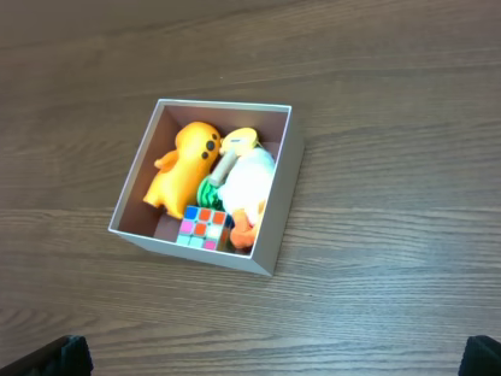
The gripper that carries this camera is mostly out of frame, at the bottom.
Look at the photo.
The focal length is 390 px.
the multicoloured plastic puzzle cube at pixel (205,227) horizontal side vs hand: left
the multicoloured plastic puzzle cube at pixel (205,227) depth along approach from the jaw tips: 35.6 cm
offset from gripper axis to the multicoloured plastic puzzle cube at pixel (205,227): left: 8.1 cm, down: 14.0 cm
